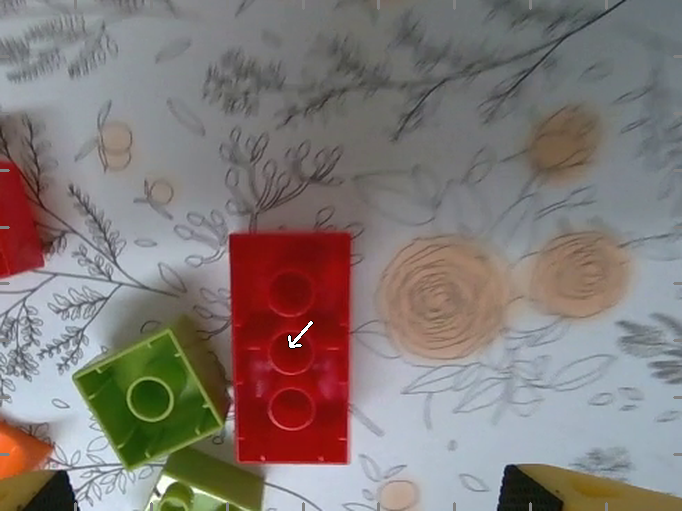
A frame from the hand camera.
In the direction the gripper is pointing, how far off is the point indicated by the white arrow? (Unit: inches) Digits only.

2.3

